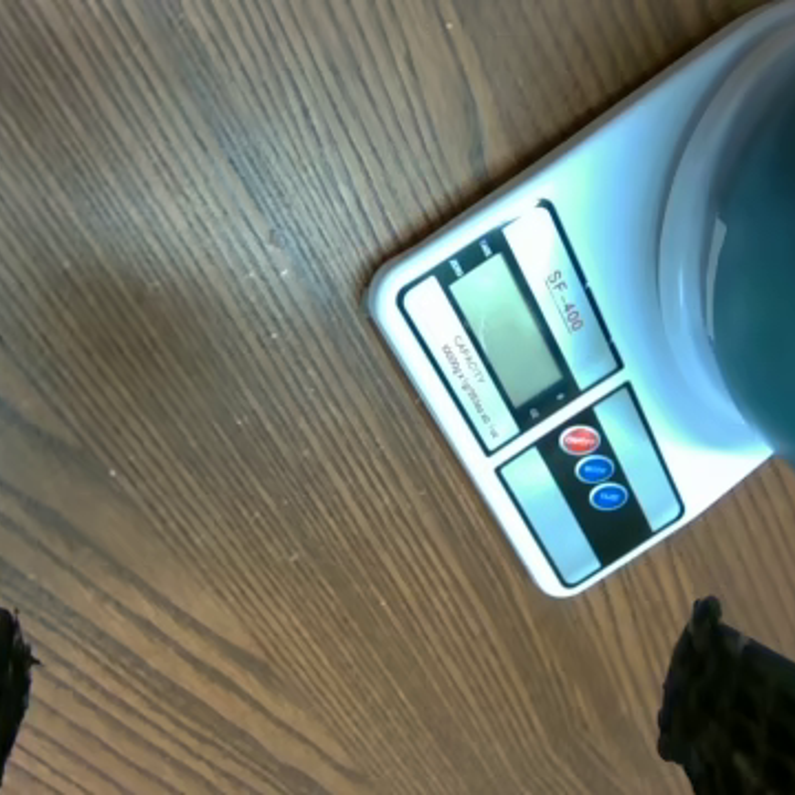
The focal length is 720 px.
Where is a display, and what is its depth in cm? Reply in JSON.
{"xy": [491, 299], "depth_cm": 22.3}
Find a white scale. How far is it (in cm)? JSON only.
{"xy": [539, 308], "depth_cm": 22.8}
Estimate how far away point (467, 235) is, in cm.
21.5
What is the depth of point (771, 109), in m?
0.197
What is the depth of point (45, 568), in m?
0.220
